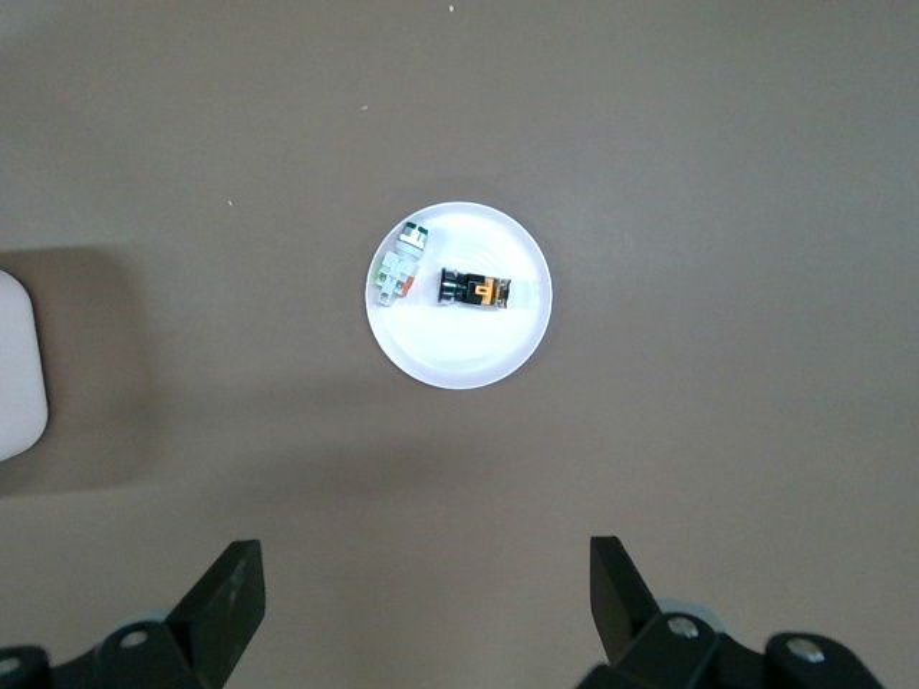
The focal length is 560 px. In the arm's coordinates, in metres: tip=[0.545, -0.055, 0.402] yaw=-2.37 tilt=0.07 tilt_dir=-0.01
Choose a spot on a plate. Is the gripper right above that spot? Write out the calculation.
Plate: at (455, 361)
Where the gripper would land: (466, 378)
Offset right in the picture ≈ -0.012 m
Offset up in the picture ≈ 0.017 m
Picture right, in the arm's axes = (cos(yaw), sin(yaw)) = (cos(-2.37), sin(-2.37)) = (-0.717, -0.697)
Picture up, in the arm's axes = (-sin(yaw), cos(yaw)) = (0.697, -0.717)
Move = offset right * picture right + offset up * picture up = -0.012 * (-0.717, -0.697) + 0.017 * (0.697, -0.717) = (0.020, -0.004) m
New position = tip + move = (0.545, -0.055) + (0.020, -0.004) = (0.565, -0.059) m
Distance to move = sqrt(0.020^2 + (-0.004)^2) = 0.02040 m
Lined up (within 0.02 m)? 0.02040 >= 0.02, so no
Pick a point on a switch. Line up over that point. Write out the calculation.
Switch: at (474, 290)
Where the gripper would land: (466, 378)
Offset right in the picture ≈ 0.009 m
Offset up in the picture ≈ 0.088 m
Picture right, in the arm's axes = (cos(yaw), sin(yaw)) = (cos(-2.37), sin(-2.37)) = (-0.717, -0.697)
Picture up, in the arm's axes = (-sin(yaw), cos(yaw)) = (0.697, -0.717)
Move = offset right * picture right + offset up * picture up = 0.009 * (-0.717, -0.697) + 0.088 * (0.697, -0.717) = (0.055, -0.069) m
New position = tip + move = (0.545, -0.055) + (0.055, -0.069) = (0.600, -0.124) m
Distance to move = sqrt(0.055^2 + (-0.069)^2) = 0.088 m
Lined up already (within 0.02 m)? 0.088 >= 0.02, so no
